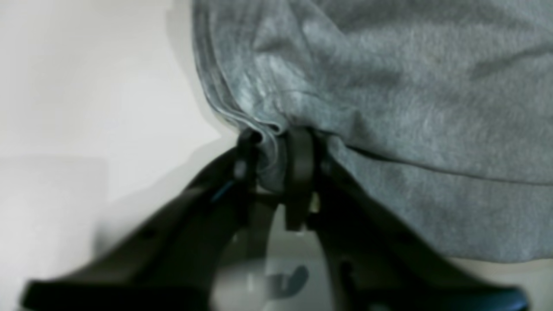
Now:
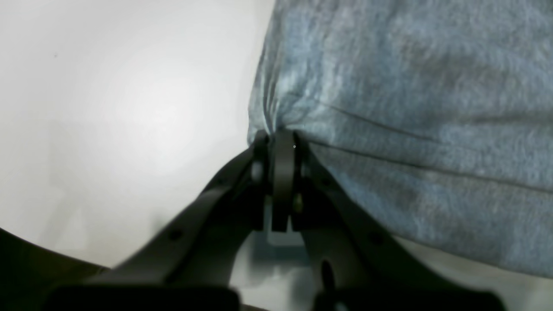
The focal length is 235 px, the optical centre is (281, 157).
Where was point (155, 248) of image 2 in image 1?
on the gripper
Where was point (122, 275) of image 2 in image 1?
on the gripper
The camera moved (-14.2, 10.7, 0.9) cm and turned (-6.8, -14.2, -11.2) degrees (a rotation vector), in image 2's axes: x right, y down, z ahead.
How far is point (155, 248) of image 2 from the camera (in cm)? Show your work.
Same point in image 1: it moves with the camera, so can't triangulate
Depth ≈ 5.7 cm
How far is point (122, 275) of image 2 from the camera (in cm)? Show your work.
Same point in image 1: it moves with the camera, so can't triangulate
Depth ≈ 4.9 cm
